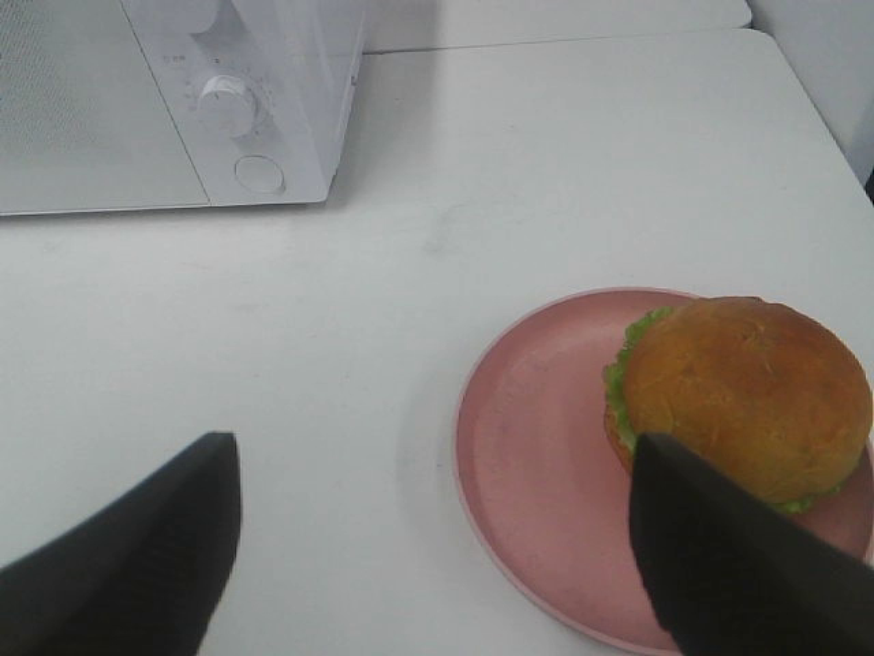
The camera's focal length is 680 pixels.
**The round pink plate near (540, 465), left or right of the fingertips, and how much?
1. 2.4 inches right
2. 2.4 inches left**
1. 2.4 inches right

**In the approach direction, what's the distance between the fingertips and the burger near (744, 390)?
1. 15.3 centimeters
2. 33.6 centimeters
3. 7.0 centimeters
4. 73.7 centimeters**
1. 15.3 centimeters

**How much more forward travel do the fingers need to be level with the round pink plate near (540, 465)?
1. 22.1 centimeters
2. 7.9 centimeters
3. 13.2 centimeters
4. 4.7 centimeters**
1. 22.1 centimeters

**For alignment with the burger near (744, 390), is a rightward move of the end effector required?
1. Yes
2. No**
1. Yes

